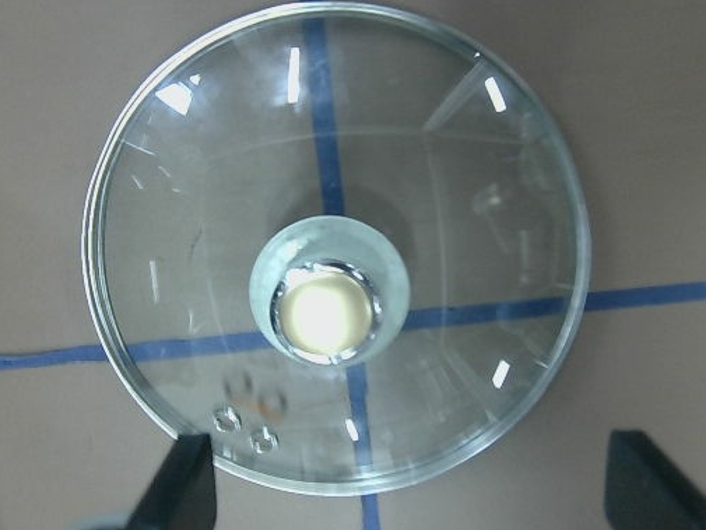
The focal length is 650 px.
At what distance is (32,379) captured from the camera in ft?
1.094

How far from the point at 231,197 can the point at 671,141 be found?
202 millimetres

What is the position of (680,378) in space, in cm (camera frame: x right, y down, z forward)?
(16.6, 5.7, 32.7)

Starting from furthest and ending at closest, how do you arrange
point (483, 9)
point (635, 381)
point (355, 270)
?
point (635, 381) > point (483, 9) > point (355, 270)

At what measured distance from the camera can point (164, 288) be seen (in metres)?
0.319

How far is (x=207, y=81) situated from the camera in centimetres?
29.1

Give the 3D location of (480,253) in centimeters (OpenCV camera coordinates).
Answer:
(6.0, -0.5, 31.0)

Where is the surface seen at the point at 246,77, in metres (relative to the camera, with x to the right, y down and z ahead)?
(-0.047, -0.082, 0.290)

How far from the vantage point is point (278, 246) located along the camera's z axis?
0.269m

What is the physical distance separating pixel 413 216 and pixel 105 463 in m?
0.209

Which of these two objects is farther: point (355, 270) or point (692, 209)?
point (692, 209)

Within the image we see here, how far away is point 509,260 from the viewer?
311mm

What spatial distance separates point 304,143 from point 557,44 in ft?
0.389

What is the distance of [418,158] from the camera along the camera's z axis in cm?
29.9

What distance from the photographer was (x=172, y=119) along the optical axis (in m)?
0.296

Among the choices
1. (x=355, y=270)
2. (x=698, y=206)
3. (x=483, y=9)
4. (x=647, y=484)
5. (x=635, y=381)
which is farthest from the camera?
(x=635, y=381)

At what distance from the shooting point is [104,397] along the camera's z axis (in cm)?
33.5

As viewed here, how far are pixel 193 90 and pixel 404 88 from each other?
0.093 meters

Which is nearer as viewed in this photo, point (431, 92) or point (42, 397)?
point (431, 92)

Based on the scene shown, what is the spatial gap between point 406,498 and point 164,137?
223 mm

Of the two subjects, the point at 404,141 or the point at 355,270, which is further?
the point at 404,141

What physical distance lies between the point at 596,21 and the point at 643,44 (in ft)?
0.077

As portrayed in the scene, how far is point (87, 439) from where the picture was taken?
34.3 centimetres
